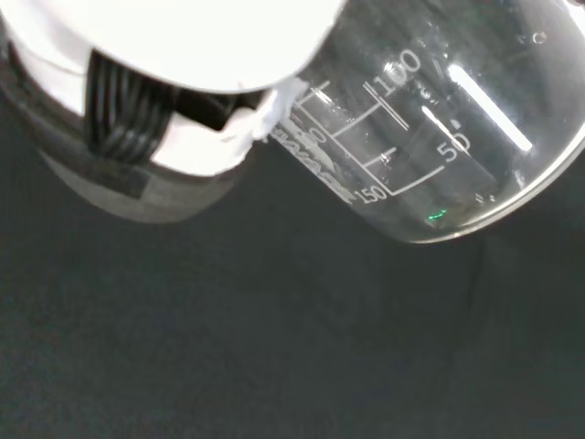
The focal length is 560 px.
Operator: So how far away from us is the point at column 281, row 217 in this picture in mm?
Robot: 285 mm.
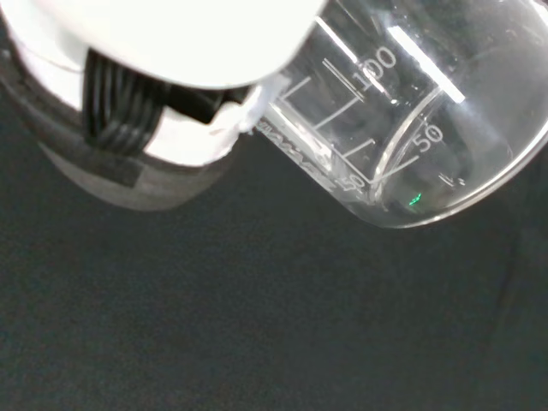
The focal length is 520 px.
Operator: So how far away from us is the point at column 115, row 390 in this picture in mm?
Robot: 229 mm.
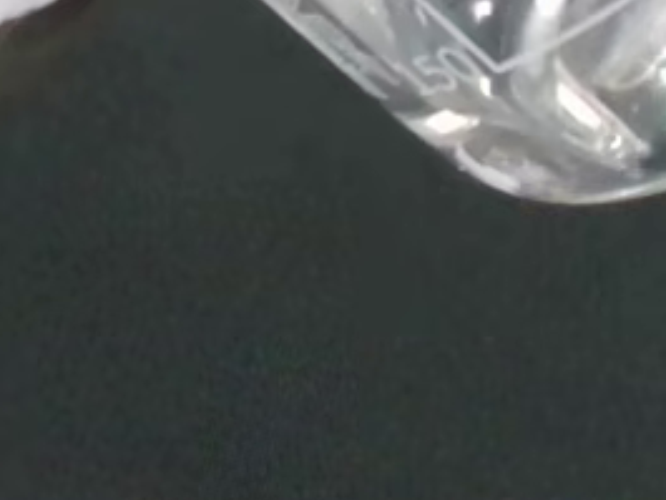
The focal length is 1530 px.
Operator: So how far away from us is the point at column 365, row 144 in this picture in mm?
Robot: 249 mm.
